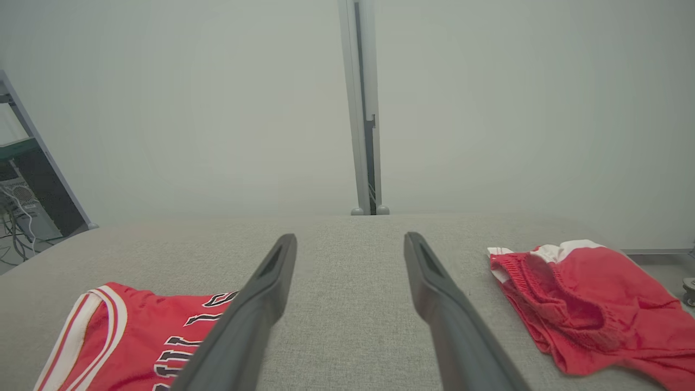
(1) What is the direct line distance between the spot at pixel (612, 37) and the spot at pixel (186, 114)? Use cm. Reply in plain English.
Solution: Somewhere around 103.1 centimetres.
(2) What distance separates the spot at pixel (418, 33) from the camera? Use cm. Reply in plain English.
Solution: Somewhere near 59.3 centimetres.
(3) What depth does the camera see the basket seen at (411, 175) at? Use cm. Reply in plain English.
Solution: I don't see any basket in this image.
